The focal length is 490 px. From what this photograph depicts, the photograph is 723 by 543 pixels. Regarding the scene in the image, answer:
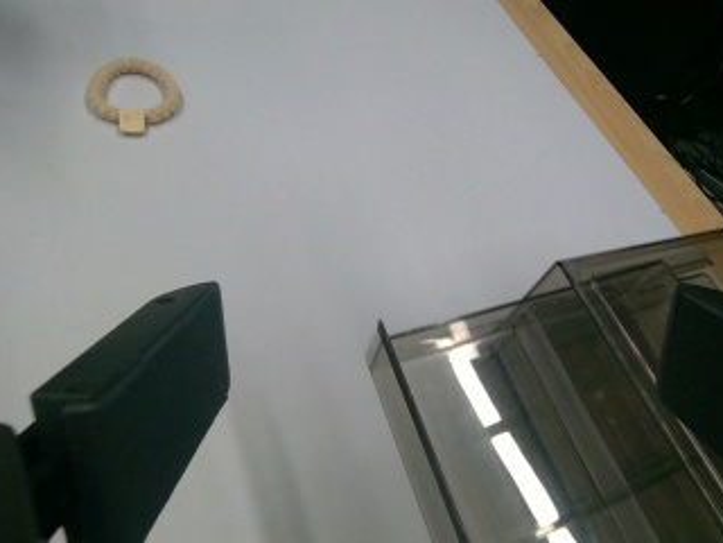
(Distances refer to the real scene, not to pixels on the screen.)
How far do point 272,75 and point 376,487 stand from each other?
0.29m

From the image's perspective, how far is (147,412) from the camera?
0.07 meters

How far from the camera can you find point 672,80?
1.43 m

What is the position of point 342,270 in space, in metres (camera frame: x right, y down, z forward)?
(-0.011, -0.001, 0.287)

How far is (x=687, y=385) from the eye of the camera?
8.5 cm

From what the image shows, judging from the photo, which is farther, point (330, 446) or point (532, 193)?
point (532, 193)

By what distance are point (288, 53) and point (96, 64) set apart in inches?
5.24

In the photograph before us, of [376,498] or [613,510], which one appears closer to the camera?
[613,510]

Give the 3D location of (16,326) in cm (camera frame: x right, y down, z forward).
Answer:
(-15.6, 2.5, 23.4)

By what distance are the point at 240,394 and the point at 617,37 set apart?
5.350ft

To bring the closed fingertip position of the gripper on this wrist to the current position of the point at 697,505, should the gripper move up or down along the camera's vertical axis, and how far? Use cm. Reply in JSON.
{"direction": "down", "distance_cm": 6.9}

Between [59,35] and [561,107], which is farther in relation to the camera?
[561,107]

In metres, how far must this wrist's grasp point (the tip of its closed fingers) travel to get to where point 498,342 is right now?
0.13

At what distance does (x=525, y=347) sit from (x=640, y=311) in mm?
50

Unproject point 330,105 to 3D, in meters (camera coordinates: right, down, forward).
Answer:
(-0.022, -0.123, 0.365)

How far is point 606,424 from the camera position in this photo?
0.585ft

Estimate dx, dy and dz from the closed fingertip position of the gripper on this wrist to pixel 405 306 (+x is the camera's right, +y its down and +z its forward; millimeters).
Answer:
(8, 14, 171)

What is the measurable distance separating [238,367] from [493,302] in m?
0.15

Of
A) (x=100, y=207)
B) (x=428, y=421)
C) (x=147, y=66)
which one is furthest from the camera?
(x=147, y=66)

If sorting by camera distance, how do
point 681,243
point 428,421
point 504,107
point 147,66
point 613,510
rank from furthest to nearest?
point 504,107
point 147,66
point 428,421
point 681,243
point 613,510

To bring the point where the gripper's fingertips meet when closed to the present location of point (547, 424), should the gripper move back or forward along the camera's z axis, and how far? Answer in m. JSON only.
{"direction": "forward", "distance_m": 0.098}

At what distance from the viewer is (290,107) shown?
1.161ft

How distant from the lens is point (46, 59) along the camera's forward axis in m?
0.33

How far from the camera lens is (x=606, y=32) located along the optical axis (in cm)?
142.4

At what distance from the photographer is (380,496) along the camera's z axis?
224 mm

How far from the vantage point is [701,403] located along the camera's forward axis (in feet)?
0.27

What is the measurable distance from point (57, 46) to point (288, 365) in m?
0.27
